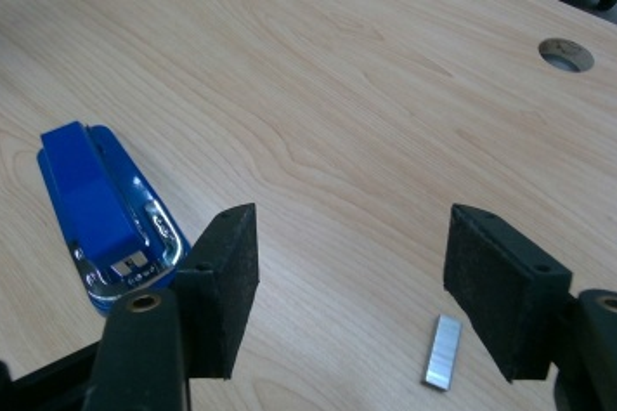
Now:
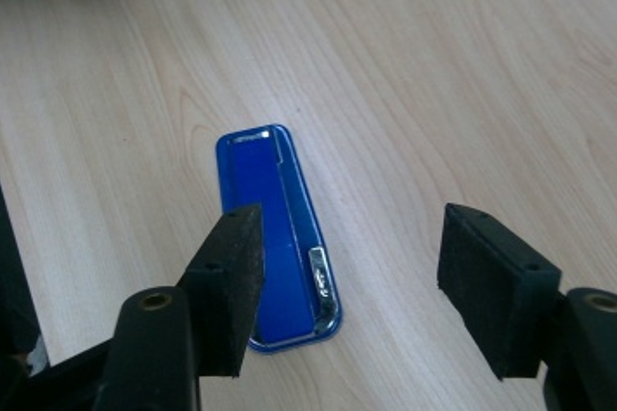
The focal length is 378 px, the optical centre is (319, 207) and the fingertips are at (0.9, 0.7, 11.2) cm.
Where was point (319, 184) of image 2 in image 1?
[150, 163]
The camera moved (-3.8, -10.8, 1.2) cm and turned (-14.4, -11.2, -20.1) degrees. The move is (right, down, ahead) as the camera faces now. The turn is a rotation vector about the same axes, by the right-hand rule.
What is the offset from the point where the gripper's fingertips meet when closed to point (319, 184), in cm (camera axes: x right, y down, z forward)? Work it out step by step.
Match in image 1: (150, 163)
Lens distortion: small
Corrected for the turn = (150, 163) rotated by (14.4, 11.2, 20.1) degrees = (264, 24)
Parallax in y = 24 - 184 = -160 px
Pixels from centre = 24 - 207 = -183 px
Depth = (focal length * move down - pixels from centre * move ahead) / parallax = (378 * (-10.8) - (-183) * 1.2) / (-160) = (-4082.4 - (-219.6)) / (-160) = -3862.8 / (-160) = 24.1 cm
Right of the camera = (x - centre x) * depth / focal length = (319 - 319) * 24.1 / 378 = 0.0 cm
Down from the camera = (y - centre y) * depth / focal length = (184 - 207) * 24.1 / 378 = -1.5 cm
From the fingertips = (right, down, depth) - fingertips = (0.0, -1.5, 24.1) - (0.9, 0.7, 11.2) = (-0.9, -2.2, 12.9) cm
If I closed now, would that point be between the fingertips? no
